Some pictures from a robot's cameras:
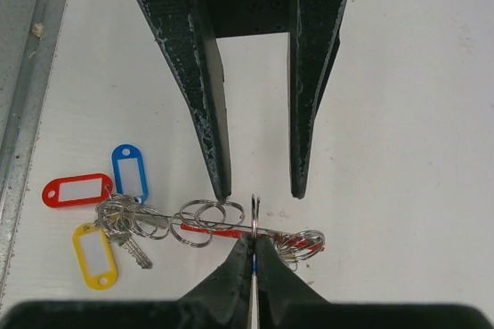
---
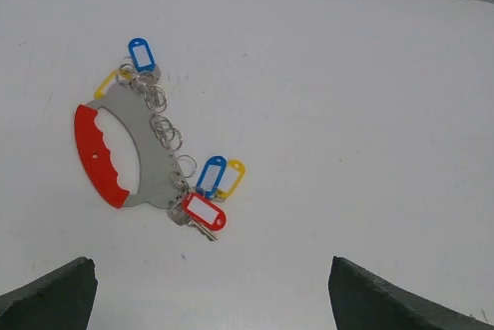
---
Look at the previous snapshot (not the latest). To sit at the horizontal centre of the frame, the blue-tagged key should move right.
